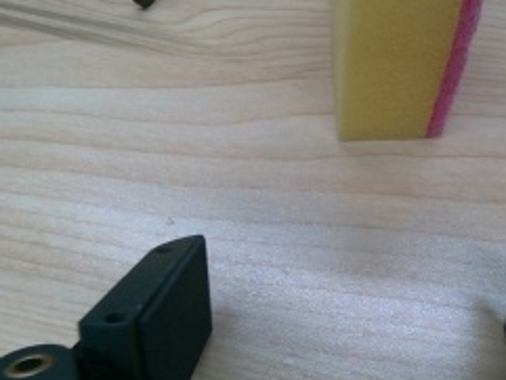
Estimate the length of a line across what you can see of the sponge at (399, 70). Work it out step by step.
True size: about 3.1 cm
Endpoints: (334, 70), (462, 70)
Apparent size = 462 - 334 = 128 px
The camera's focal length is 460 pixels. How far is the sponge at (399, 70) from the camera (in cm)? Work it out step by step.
Depth = focal length * true size / apparent size = 460 * 3.1 / 128 = 11.1 cm
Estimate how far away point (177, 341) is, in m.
0.076
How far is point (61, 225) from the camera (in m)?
0.119
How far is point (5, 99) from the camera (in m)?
0.140
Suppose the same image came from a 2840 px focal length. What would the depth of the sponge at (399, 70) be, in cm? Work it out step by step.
Depth = focal length * true size / apparent size = 2840 * 3.1 / 128 = 68.8 cm
